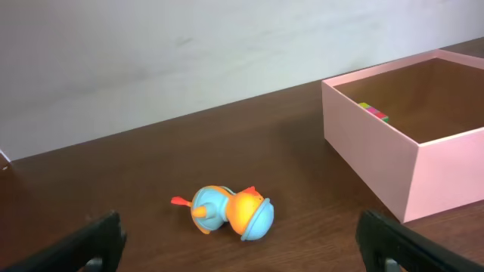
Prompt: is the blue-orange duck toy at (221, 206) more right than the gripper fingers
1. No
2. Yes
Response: 1. No

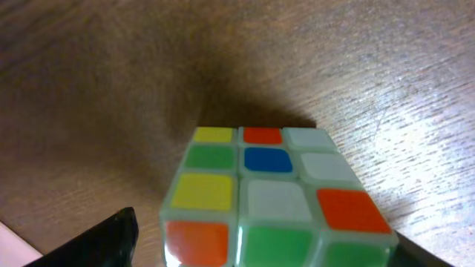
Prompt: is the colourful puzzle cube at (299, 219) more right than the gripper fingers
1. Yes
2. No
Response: 1. Yes

